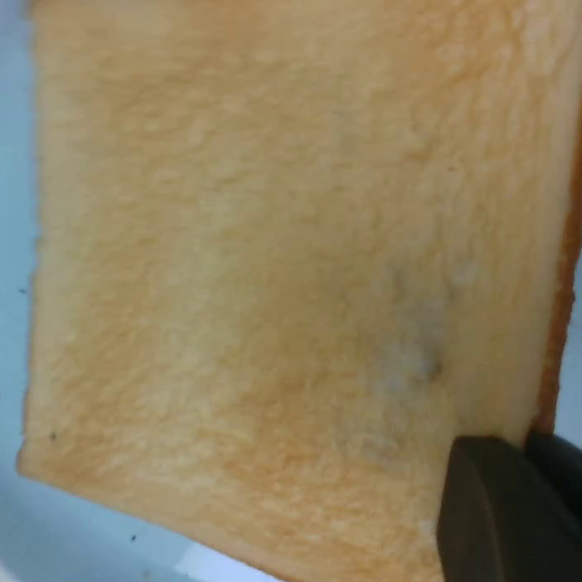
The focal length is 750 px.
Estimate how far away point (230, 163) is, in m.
0.146
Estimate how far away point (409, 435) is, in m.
0.136
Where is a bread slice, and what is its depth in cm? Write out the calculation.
Position in the image: (295, 274)
Opposite edges: (33, 287), (570, 301)
Apparent size = sqrt((570 - 33)^2 + (301 - 287)^2) = 537 px
Actual size ≈ 10.3 cm
Depth = focal length * actual size / apparent size = 750 * 10.3 / 537 = 14.4 cm
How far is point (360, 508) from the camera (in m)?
0.141
